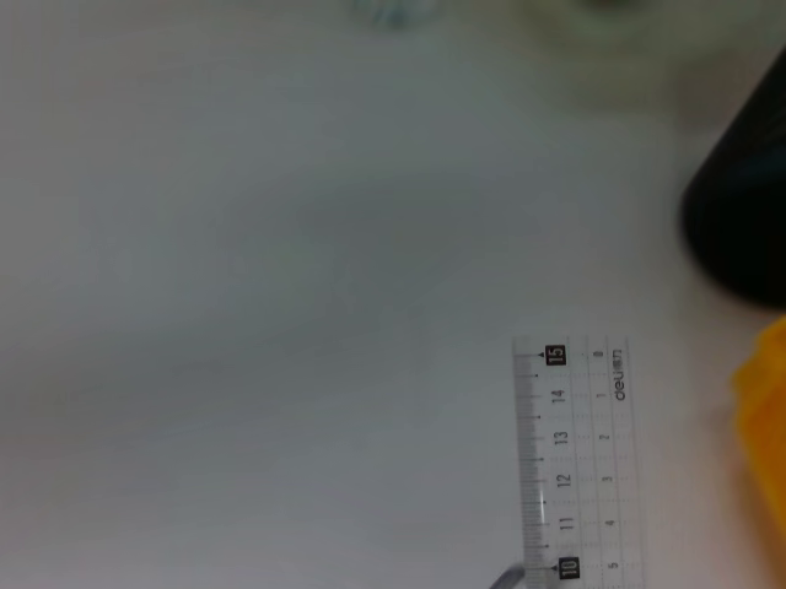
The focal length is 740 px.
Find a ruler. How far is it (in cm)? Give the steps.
Pixel: (574, 387)
Edges: (520, 466), (637, 459)
Apparent size = √((637 − 520)² + (466 − 459)²) = 117 px
Physical size ≈ 5.0 cm
Depth = focal length × physical size / apparent size = 740 × 5.0 / 117 = 31.6 cm
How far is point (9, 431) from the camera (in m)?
0.30
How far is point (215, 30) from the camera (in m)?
0.43
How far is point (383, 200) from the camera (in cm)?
38.1
